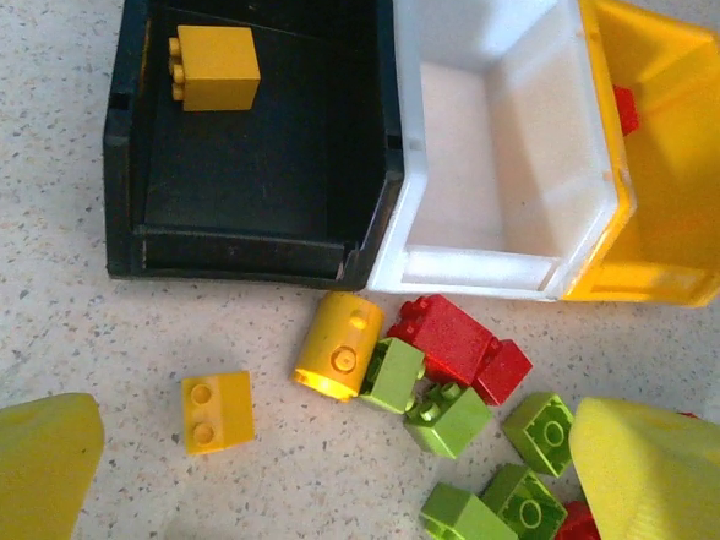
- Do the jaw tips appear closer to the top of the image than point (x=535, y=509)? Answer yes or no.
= yes
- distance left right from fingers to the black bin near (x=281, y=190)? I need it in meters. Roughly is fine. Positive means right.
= -0.03
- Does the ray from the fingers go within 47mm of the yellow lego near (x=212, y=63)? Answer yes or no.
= no
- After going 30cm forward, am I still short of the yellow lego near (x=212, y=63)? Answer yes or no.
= no
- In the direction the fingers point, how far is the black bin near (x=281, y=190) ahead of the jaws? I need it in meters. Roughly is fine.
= 0.19
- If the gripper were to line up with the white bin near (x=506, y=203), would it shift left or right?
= right
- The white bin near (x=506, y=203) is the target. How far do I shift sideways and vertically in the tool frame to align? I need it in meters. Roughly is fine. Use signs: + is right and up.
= [0.11, -0.04]
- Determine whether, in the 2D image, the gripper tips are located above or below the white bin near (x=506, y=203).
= below
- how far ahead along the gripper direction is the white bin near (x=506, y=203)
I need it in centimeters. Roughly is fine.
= 22
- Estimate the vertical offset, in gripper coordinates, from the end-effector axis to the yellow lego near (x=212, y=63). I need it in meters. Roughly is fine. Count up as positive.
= 0.05
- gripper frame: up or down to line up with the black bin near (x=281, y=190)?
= down
